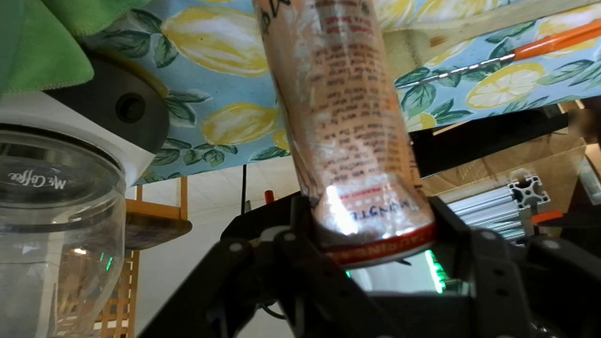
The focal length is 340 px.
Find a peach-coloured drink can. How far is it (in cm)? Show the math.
Location: (351, 150)
Opposite edges: (288, 140), (399, 108)
Apparent size = √((399 - 288)² + (140 - 108)²) = 116 px
True size ≈ 5.1 cm
Distance = focal length × true size / apparent size = 340 × 5.1 / 116 = 14.9 cm
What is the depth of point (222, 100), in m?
0.32
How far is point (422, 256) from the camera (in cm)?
55.7
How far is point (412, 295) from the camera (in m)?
0.10
